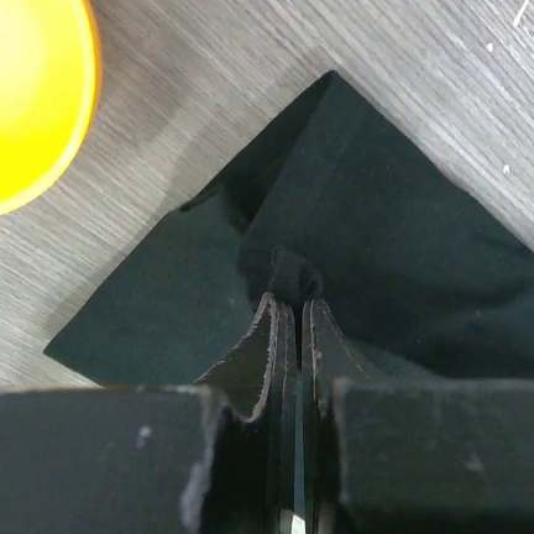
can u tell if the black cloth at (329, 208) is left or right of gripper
right
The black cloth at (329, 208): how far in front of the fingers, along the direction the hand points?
approx. 0.077 metres
